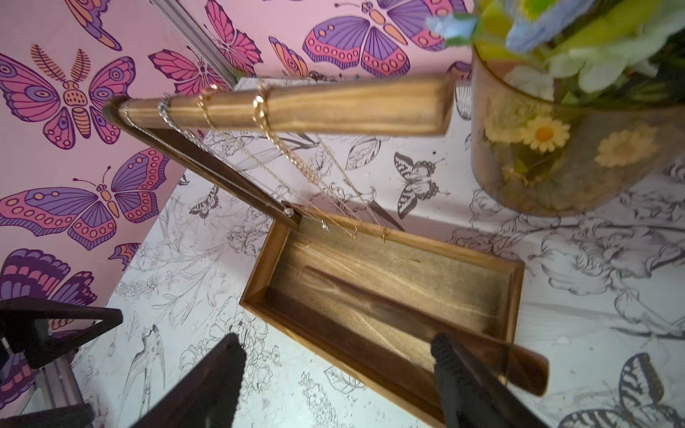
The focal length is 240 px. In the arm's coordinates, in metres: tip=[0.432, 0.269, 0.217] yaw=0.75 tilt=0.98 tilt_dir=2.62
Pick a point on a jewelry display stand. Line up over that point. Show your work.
Jewelry display stand: pixel (460, 284)
Where the gripper would land: (413, 340)
Gap right in the image ≈ 0.055 m
Gap up in the image ≈ 0.052 m
Image right, in the arm's axes = (cos(yaw), sin(yaw)) = (cos(0.75), sin(0.75)) = (0.732, 0.682)
Image up, in the arm's axes = (-sin(yaw), cos(yaw)) = (-0.682, 0.732)
Move = gap right * image right + gap up * image up = 0.055 * (0.732, 0.682) + 0.052 * (-0.682, 0.732) = (0.005, 0.076) m
Goal = tip + move = (0.432, 0.269) + (0.005, 0.076) = (0.437, 0.345) m
Distance to move = sqrt(0.005^2 + 0.076^2) = 0.076 m
Already lined up (within 0.02 m)? 0.076 >= 0.02, so no
